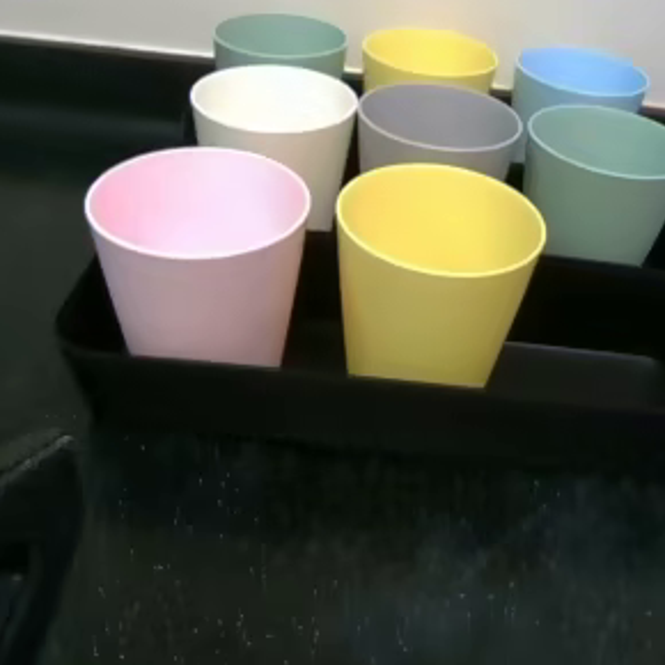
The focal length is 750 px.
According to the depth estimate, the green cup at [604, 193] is 0.332 meters from the camera.
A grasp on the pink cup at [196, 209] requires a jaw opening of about 0.067 meters.
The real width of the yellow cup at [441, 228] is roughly 0.064 meters.
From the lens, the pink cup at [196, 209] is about 0.293 meters away.
